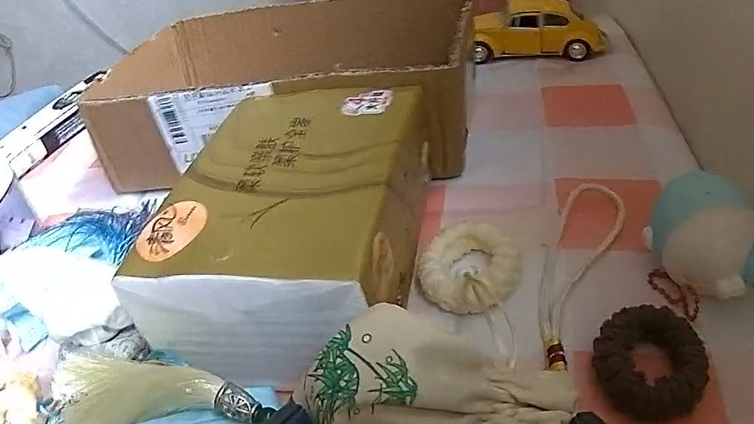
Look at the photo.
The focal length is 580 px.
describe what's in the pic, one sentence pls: A cluttered checkered cloth holds an open cardboard box, a green and white tissue pack, a printed fabric pouch, two ring-shaped hair ties, tassels, a plush-looking item and a toy car.
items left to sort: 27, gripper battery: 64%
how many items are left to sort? There are 27 items left to sort.
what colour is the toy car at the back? The toy car is yellow.
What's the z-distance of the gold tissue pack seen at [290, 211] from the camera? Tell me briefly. About 19.2 centimeters.
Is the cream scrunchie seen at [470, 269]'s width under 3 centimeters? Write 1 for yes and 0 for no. 0
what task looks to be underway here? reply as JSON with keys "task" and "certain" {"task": "possibly sorting or tidying small items around an open cardboard box", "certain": false}
